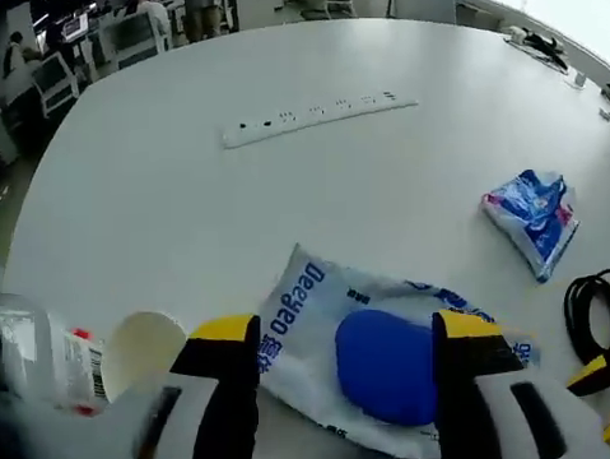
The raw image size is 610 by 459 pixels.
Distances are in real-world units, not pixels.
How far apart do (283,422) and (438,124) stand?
1.269 feet

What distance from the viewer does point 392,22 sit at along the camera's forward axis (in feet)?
2.302

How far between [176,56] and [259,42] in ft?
0.783

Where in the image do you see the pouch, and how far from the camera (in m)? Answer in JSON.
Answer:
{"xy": [380, 364], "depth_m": 0.158}

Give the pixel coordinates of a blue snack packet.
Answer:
[532,216]

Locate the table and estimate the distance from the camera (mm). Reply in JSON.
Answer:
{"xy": [313, 189], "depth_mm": 262}

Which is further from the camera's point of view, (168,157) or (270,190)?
(168,157)

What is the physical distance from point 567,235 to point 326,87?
1.334 feet

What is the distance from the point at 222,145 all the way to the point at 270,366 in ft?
0.833

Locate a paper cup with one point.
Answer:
(141, 349)

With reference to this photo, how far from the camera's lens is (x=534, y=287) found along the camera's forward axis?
0.180 metres

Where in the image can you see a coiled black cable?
[596, 309]

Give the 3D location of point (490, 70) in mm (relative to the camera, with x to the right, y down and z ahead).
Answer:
(465, -400, 473)

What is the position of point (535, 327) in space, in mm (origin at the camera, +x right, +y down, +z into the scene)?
(195, 96, 160)

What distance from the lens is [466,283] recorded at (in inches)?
7.66

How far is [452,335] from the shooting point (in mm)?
86

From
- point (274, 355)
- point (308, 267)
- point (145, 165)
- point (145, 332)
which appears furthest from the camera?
point (145, 165)

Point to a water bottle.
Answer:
(8, 335)

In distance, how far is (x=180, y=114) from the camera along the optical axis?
36.6cm

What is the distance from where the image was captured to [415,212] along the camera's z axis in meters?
0.240

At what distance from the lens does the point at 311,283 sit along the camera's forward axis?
18.9 cm

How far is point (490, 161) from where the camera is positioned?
0.276 meters

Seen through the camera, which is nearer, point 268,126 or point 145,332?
point 145,332
